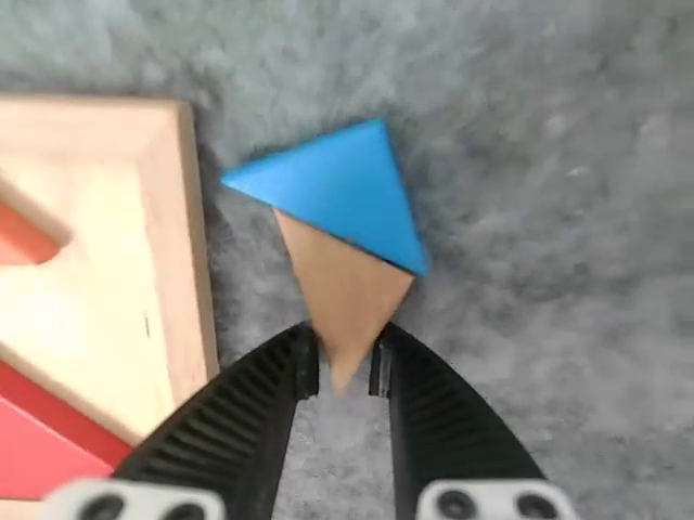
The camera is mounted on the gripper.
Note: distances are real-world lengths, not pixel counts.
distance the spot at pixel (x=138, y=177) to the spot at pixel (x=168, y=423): 4.8 cm
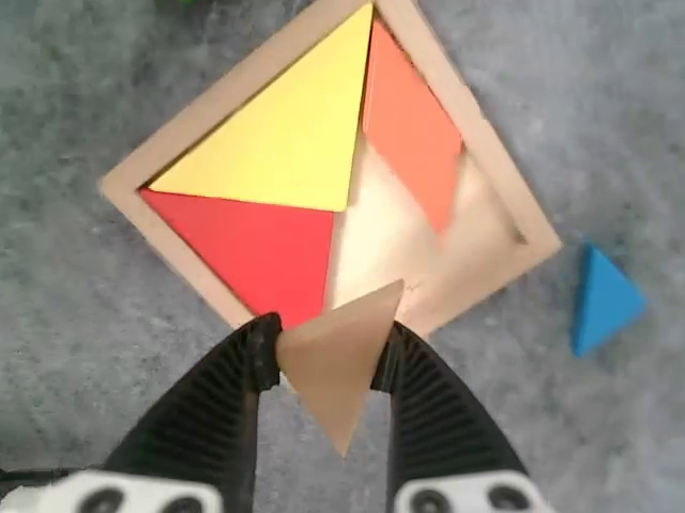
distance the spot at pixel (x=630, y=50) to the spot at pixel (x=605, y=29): 1.2 cm
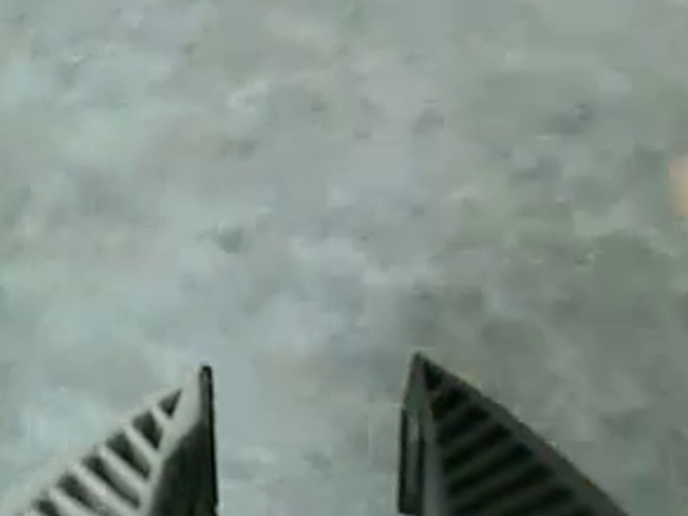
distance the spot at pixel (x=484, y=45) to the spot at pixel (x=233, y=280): 8.1 cm
